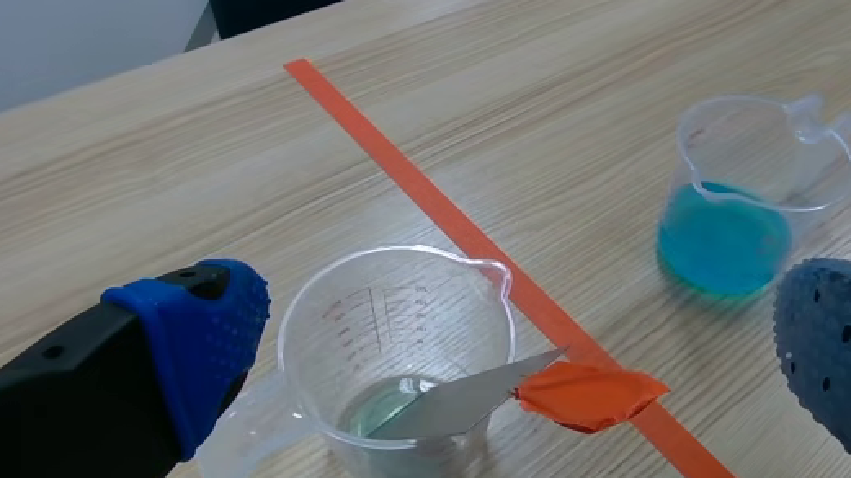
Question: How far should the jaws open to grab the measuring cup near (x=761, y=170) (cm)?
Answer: 7.9 cm

